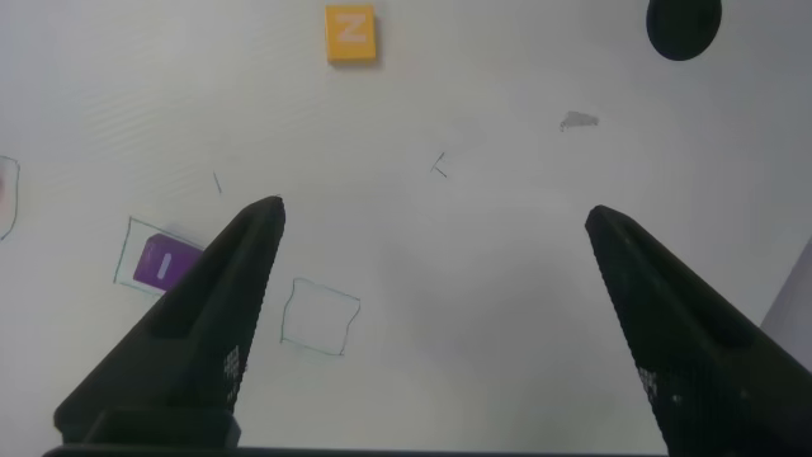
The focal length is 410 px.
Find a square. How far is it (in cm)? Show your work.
Pixel: (348, 18)
Endpoints: (326, 33), (374, 32)
Size in the image = √((374 - 326)² + (33 - 32)²) = 48 px
Physical size ≈ 2.9 cm
Depth = focal length · physical size / size in the image = 410 · 2.9 / 48 = 24.8 cm
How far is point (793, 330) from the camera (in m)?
0.347
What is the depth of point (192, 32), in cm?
24.5
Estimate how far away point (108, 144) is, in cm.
25.0
